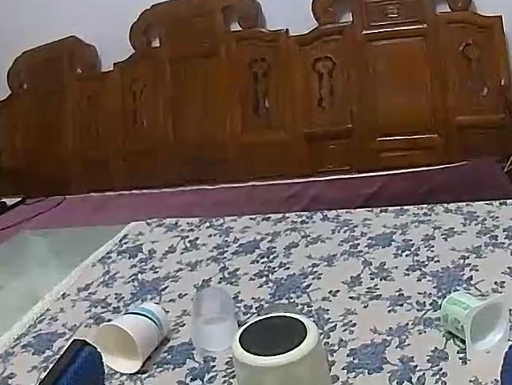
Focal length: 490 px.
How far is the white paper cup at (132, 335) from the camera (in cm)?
57.6
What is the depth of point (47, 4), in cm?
178.6
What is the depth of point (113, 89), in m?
1.786
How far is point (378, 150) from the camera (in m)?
1.563
